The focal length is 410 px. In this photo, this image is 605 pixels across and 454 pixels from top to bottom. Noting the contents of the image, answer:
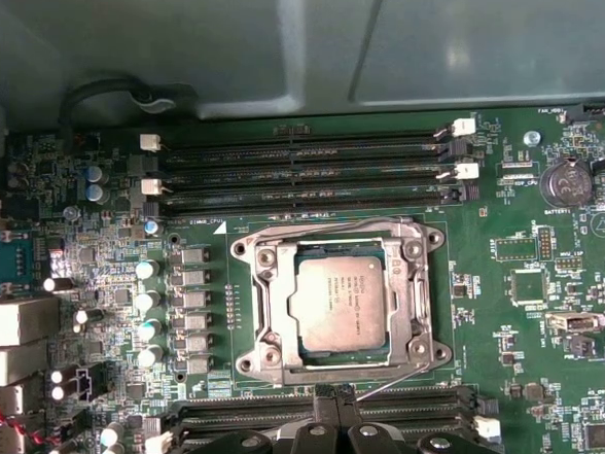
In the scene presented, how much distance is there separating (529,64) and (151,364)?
20.7 centimetres

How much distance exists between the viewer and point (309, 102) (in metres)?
0.189

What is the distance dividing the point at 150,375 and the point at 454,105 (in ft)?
0.648

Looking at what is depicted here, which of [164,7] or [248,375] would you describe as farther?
[248,375]

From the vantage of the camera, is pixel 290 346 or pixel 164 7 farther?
pixel 290 346

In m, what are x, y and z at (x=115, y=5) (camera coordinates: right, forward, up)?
(-0.054, 0.118, 0.063)

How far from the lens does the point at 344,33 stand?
0.431 feet

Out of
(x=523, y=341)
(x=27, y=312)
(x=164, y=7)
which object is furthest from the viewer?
(x=523, y=341)

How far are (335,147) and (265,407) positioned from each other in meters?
0.129

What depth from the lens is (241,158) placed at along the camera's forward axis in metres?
0.200

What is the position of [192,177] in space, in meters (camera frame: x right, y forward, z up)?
(-0.053, 0.199, 0.024)

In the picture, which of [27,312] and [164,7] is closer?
[164,7]

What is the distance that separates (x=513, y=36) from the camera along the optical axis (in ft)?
0.455

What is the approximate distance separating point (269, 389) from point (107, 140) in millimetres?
146

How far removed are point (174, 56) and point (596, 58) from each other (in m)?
0.162

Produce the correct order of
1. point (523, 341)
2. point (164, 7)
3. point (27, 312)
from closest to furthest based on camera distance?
1. point (164, 7)
2. point (27, 312)
3. point (523, 341)

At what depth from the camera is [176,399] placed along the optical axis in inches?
7.61

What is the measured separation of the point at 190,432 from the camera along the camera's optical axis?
188 millimetres

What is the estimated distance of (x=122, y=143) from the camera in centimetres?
20.2

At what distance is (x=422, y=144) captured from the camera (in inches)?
7.81

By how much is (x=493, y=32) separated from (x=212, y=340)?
17.1 centimetres

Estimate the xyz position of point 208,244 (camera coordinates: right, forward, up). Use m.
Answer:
(-0.046, 0.198, -0.009)

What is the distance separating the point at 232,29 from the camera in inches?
5.24
